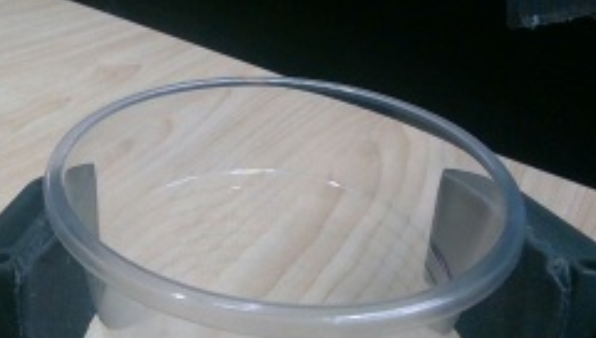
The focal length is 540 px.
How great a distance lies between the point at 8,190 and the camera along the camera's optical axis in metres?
0.23

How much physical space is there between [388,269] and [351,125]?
27 mm

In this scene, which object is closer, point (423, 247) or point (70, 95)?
point (423, 247)

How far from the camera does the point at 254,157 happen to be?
0.10m

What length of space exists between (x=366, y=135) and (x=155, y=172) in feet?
0.12

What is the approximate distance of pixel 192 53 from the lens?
1.284 ft

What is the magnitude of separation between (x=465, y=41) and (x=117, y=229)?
26.36 inches

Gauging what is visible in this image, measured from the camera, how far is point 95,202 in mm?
85

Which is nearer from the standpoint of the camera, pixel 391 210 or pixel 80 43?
pixel 391 210

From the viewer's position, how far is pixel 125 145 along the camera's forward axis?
89 millimetres

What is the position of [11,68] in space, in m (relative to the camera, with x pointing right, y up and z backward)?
(-0.184, 0.065, -0.325)

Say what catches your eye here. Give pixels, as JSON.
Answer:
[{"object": "clear plastic cup", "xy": [274, 301]}]

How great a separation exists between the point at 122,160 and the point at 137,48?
0.32 m

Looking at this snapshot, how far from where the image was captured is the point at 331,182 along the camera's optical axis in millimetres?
103

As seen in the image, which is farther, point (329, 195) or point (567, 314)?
point (329, 195)

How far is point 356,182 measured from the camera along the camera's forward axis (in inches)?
3.97

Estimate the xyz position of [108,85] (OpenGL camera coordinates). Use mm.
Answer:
(-119, 52, -326)

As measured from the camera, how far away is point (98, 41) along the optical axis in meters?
0.38
